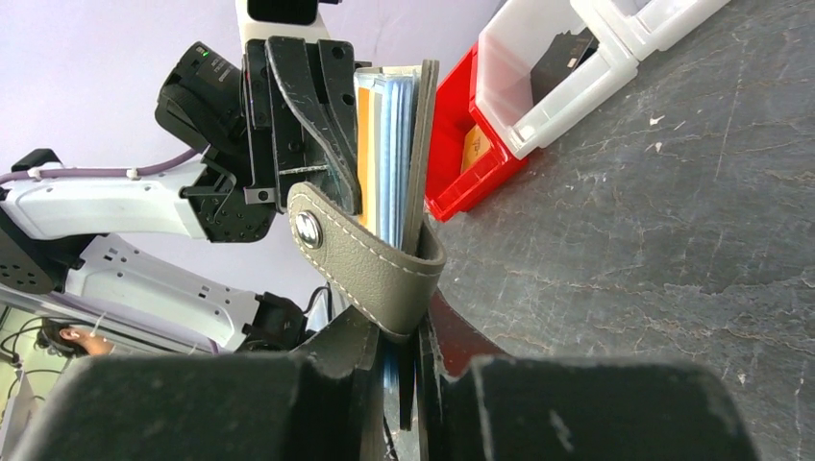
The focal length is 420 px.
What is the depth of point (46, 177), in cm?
38.6
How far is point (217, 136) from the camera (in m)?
0.31
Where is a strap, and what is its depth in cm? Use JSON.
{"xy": [385, 279], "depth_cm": 8.9}
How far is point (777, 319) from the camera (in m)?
0.18
